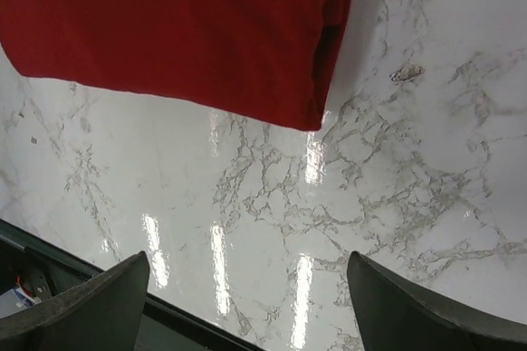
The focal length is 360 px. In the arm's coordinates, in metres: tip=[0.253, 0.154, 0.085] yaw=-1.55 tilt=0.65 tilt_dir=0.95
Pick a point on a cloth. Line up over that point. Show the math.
Cloth: pixel (254, 57)
Where the gripper would land: (316, 196)
Error right in the image ≈ -0.027 m
Error up in the image ≈ 0.075 m
Image right, in the arm's axes = (cos(yaw), sin(yaw)) = (cos(-1.55), sin(-1.55)) = (0.021, -1.000)
Image up, in the arm's axes = (-sin(yaw), cos(yaw)) = (1.000, 0.021)
Move = error right × image right + error up × image up = -0.027 × (0.021, -1.000) + 0.075 × (1.000, 0.021) = (0.074, 0.029) m
Goal = tip + move = (0.253, 0.154) + (0.074, 0.029) = (0.327, 0.183) m
Length of the move = √(0.074² + 0.029²) = 0.079 m
Lined up already (within 0.02 m)? 0.079 ≥ 0.02, so no
